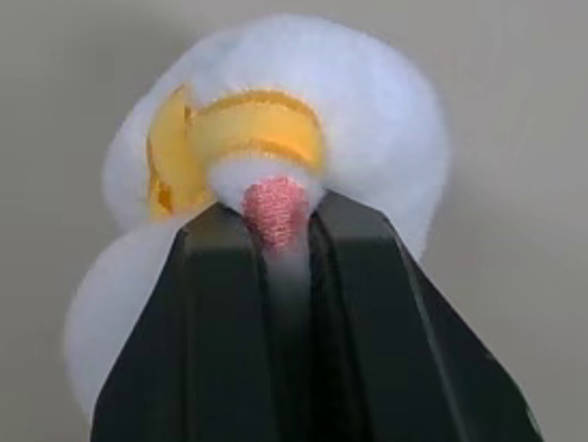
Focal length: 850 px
| deeper object, the surface at (353, 310) vs the white plush charm at (344, 95) | white plush charm at (344, 95) |
| farther item, the surface at (297, 164) vs the surface at (524, 436) | surface at (297, 164) |
| sensor-to-surface at (297, 275) distance (mm) | 82 |
| closer: the surface at (387, 228) or the surface at (131, 196) | surface at (387, 228) |
